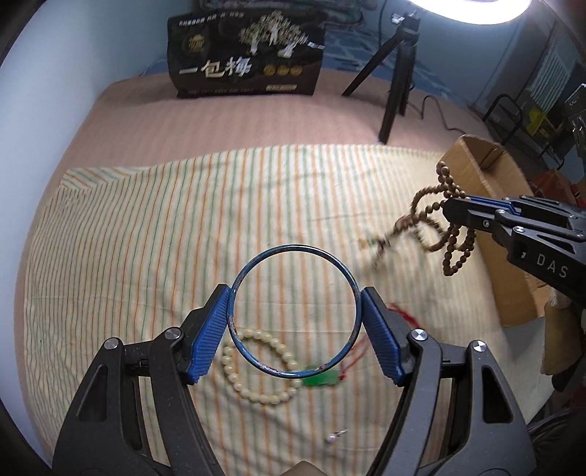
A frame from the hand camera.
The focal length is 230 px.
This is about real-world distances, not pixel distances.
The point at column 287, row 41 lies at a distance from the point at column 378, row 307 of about 34.7 cm.
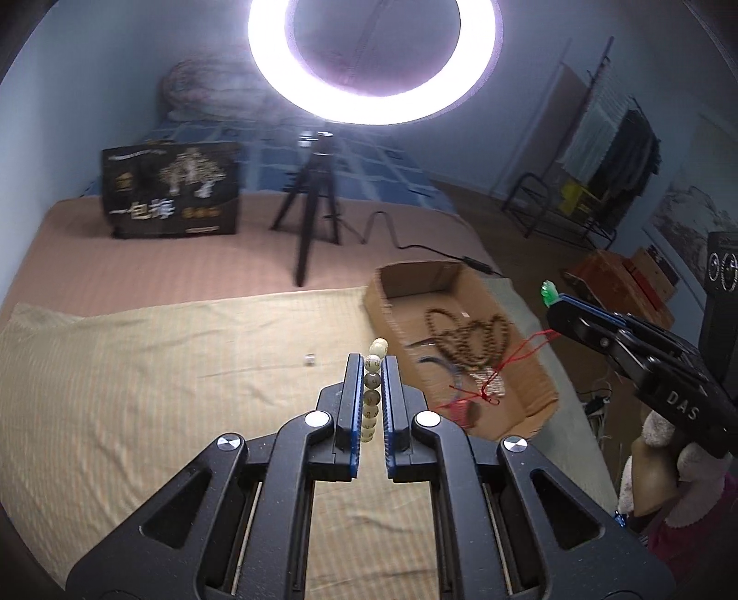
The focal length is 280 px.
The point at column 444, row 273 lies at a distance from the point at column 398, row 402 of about 35.6 cm.
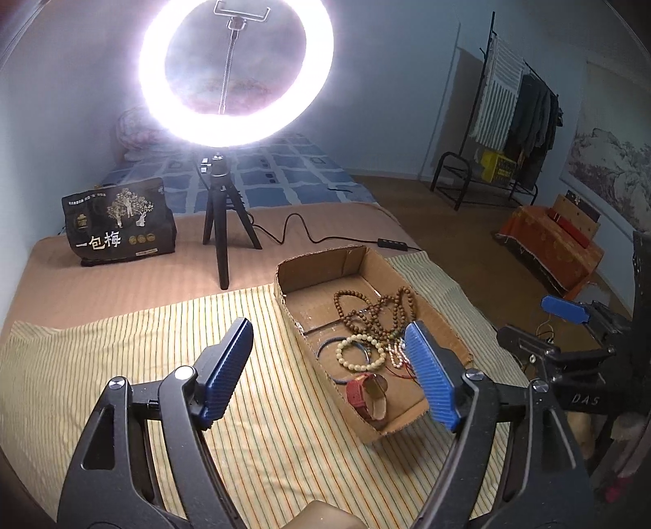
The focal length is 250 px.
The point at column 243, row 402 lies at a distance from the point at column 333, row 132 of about 174.1 cm.
